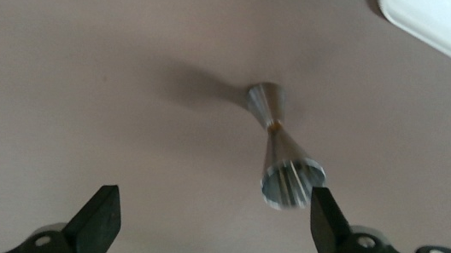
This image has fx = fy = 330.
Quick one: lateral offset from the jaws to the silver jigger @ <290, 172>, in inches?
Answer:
right by 2.0 inches
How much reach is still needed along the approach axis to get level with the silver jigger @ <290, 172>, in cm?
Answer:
8.5 centimeters
